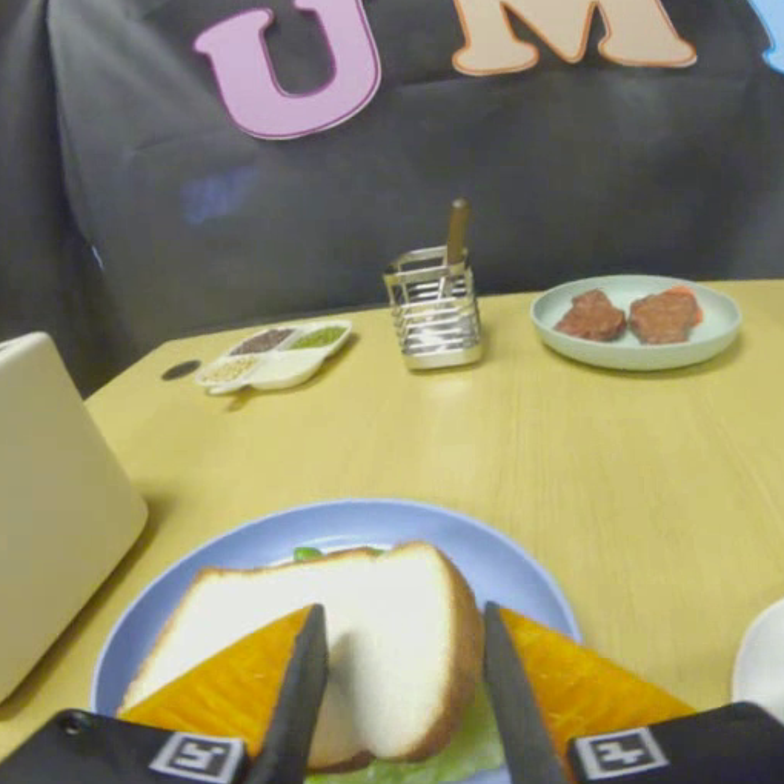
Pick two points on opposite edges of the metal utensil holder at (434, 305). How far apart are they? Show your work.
Real size ≈ 8.1 cm
Edges: (393, 317), (475, 299)
Apparent size = sqrt((475 - 393)^2 + (317 - 299)^2) = 84 px
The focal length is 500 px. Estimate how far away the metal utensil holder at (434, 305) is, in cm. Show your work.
Depth = focal length * real size / apparent size = 500 * 8.1 / 84 = 48.2 cm
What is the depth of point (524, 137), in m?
0.60
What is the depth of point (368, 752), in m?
0.11
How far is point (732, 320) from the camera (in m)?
0.40
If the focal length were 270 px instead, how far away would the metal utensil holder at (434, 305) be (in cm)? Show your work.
Depth = focal length * real size / apparent size = 270 * 8.1 / 84 = 26.0 cm
